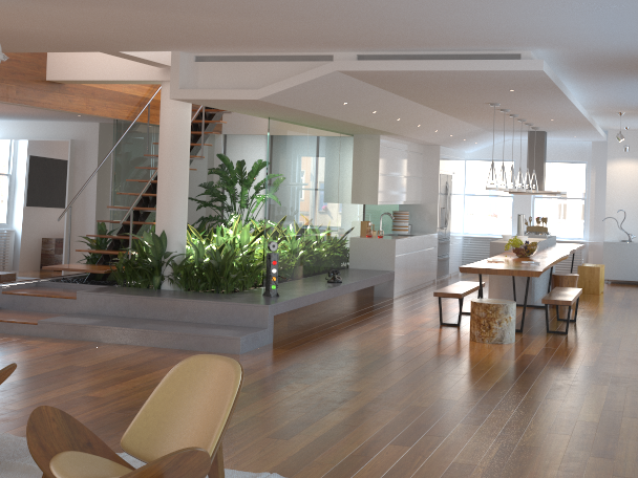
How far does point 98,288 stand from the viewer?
9925 mm

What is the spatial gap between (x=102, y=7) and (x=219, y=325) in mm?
3522

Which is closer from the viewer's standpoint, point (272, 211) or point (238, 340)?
point (238, 340)

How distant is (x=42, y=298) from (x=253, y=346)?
2521 mm

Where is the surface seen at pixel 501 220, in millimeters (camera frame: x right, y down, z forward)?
(3474, -345, 17579)

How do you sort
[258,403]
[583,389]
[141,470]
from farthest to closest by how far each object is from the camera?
[583,389] → [258,403] → [141,470]

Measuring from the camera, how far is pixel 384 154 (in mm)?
13209

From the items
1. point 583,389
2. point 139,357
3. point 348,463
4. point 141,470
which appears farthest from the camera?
point 139,357

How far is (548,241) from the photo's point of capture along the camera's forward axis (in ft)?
46.5

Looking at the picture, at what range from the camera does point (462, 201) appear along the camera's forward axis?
17063mm

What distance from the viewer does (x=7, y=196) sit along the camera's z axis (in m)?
14.4

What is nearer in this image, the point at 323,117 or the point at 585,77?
the point at 585,77

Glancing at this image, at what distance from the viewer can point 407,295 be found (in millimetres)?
13368

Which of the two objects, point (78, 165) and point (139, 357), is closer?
point (139, 357)

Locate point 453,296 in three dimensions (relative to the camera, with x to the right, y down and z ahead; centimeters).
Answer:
(149, 63, 1023)

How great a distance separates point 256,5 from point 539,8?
1883 millimetres

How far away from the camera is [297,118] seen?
10519mm

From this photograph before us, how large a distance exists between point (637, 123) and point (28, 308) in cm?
958

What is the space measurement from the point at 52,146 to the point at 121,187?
254 cm

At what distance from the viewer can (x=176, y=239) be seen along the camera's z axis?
32.9ft

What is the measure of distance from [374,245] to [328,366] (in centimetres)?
527

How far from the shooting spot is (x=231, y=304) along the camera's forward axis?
29.7 ft

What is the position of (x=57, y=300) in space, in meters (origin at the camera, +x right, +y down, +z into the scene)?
(-2.63, 0.61, 9.73)
